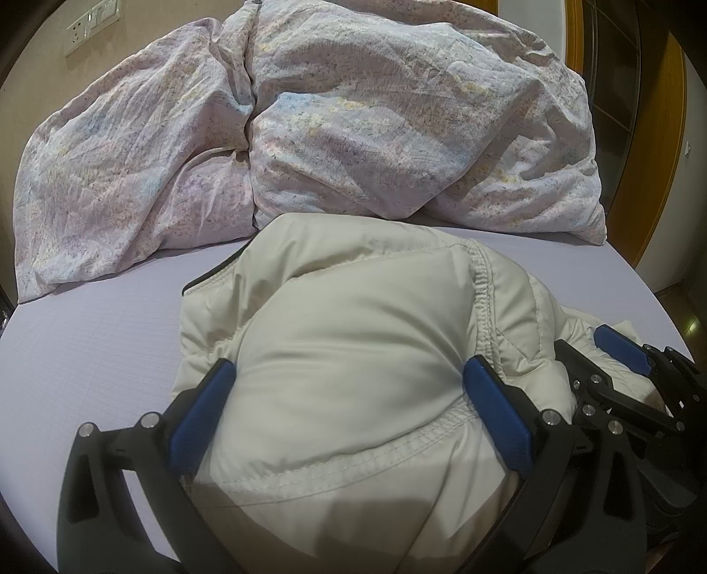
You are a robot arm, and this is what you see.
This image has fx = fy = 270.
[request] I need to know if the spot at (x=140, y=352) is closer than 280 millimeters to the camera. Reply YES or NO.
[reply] YES
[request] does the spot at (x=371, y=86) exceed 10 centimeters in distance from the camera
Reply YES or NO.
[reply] YES
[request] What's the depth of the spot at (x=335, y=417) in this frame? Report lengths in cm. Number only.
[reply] 7.6
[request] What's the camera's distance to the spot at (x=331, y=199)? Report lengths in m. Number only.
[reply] 0.285
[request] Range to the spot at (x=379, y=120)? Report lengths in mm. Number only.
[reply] 253
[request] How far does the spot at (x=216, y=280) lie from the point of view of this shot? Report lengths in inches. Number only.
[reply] 4.9
